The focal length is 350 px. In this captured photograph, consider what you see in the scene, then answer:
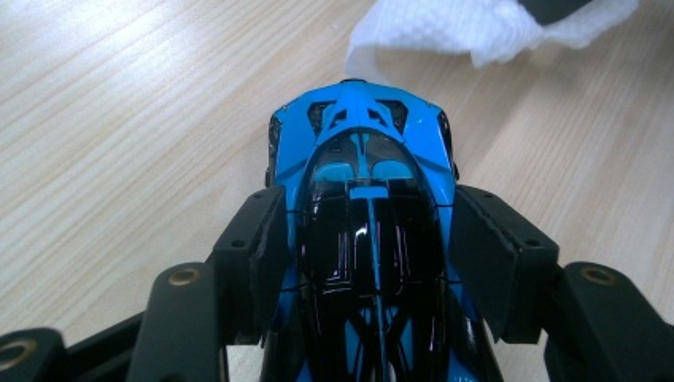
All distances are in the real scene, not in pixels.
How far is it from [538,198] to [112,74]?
203mm

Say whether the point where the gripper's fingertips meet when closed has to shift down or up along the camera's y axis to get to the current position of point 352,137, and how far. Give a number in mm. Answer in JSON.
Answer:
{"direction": "up", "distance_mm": 27}

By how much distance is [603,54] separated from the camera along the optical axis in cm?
17.4

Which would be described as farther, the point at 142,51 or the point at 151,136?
the point at 142,51

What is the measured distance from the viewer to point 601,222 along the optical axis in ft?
0.45

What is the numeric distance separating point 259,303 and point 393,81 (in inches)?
5.07

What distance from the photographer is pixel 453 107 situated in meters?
0.16

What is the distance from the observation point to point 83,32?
0.18 meters

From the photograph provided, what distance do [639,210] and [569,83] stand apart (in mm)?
67

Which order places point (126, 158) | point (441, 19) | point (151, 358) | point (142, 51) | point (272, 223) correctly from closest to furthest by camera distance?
point (151, 358), point (272, 223), point (441, 19), point (126, 158), point (142, 51)

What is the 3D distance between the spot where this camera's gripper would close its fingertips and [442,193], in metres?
0.03

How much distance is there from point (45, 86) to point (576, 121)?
0.818ft

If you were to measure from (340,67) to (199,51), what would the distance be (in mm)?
72

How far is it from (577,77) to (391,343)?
0.531 ft

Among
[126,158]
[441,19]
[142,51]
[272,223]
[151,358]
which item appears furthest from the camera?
[142,51]

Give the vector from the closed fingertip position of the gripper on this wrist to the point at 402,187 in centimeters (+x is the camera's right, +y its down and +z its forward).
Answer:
(1.1, -0.9, -0.4)

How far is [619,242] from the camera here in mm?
132

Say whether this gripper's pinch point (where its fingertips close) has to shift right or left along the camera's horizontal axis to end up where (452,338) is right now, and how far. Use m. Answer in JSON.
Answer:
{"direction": "right", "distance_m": 0.021}

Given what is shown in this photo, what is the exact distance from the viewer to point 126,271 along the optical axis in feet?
0.42

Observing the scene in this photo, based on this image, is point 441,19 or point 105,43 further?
point 105,43

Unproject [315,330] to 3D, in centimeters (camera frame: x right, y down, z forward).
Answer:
(-0.6, 3.7, 9.1)

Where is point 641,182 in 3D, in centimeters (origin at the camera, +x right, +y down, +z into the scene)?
(12.7, -0.4, 14.3)

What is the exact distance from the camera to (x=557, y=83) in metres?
0.17

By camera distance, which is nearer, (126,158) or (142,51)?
(126,158)

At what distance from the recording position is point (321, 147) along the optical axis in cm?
12.4

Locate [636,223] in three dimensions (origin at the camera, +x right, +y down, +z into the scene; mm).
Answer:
(118, 13, 135)

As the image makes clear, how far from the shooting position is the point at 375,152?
0.397 ft
